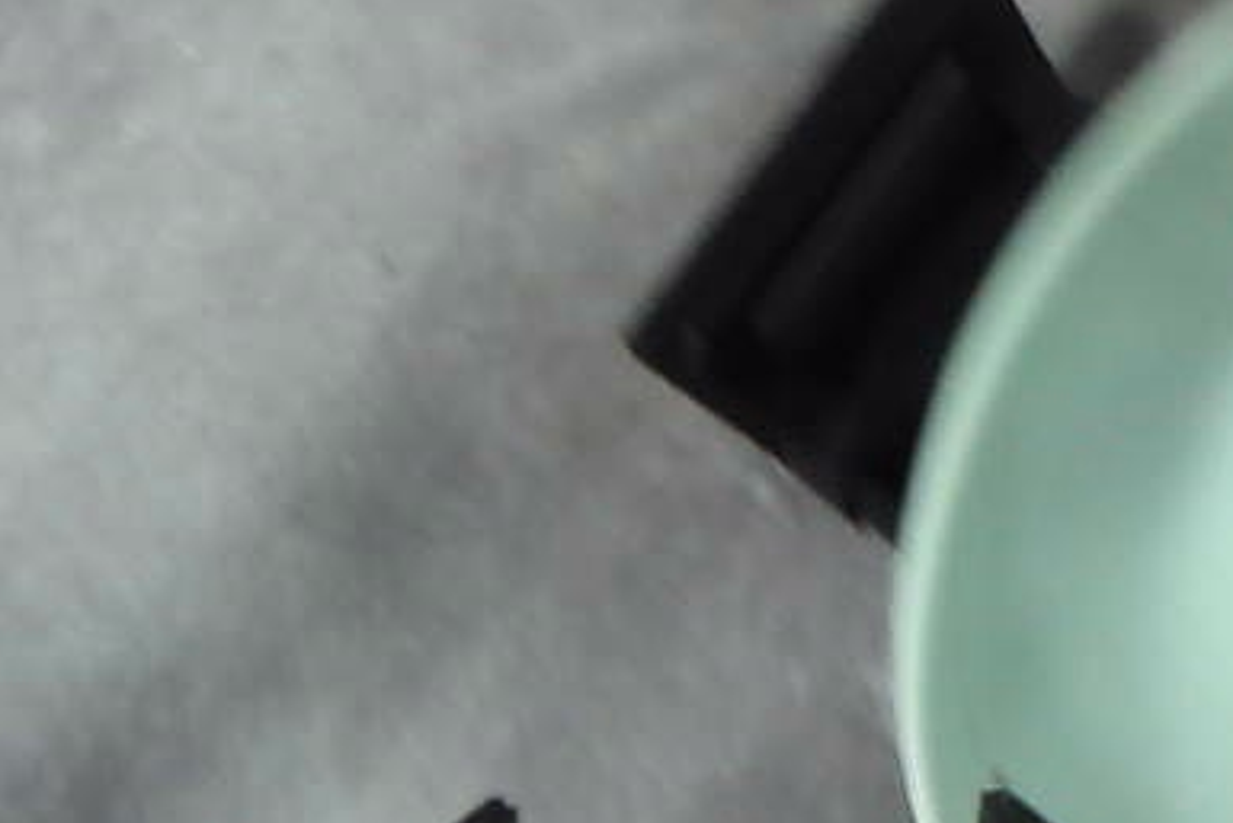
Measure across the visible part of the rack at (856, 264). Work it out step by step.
True size: about 11.0 cm
Edges: (754, 440), (1043, 55)
Size in the image = sqrt((1043 - 754)^2 + (440 - 55)^2) = 481 px
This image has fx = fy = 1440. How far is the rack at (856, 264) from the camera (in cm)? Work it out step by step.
Distance = focal length * true size / size in the image = 1440 * 11.0 / 481 = 32.9 cm
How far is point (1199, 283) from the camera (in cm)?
22.3
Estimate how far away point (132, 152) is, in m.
0.53
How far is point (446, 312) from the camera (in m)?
0.45
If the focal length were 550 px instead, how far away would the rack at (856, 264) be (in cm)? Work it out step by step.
Distance = focal length * true size / size in the image = 550 * 11.0 / 481 = 12.6 cm
